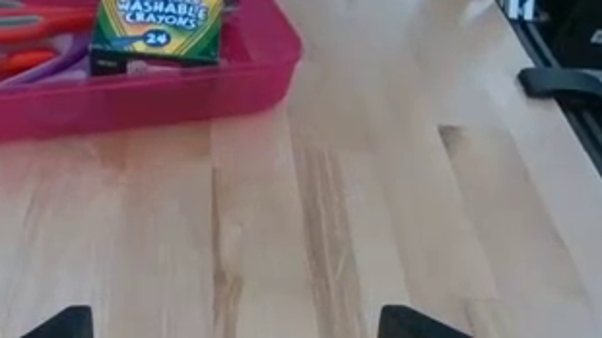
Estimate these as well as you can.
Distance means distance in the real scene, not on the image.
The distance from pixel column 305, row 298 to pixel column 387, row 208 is 8.0cm.
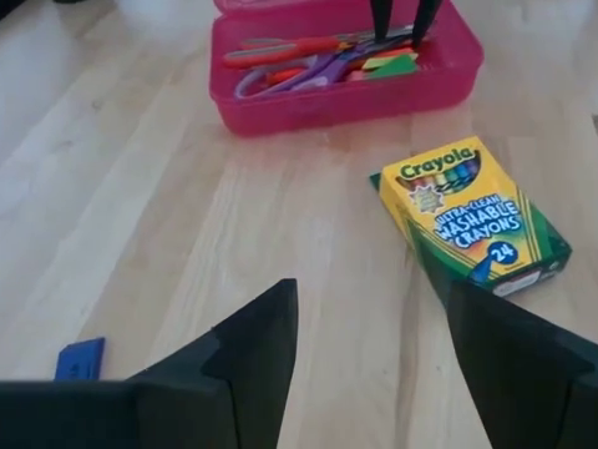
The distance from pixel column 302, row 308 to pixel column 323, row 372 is 3.9cm.
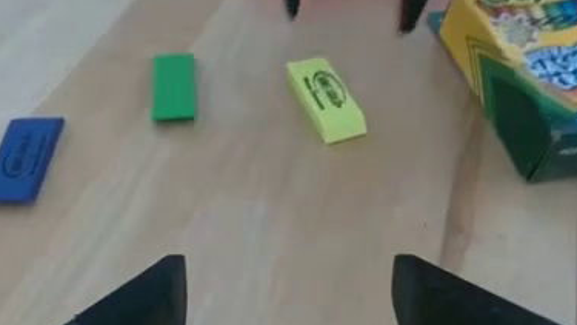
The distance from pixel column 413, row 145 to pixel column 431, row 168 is 1.4cm.
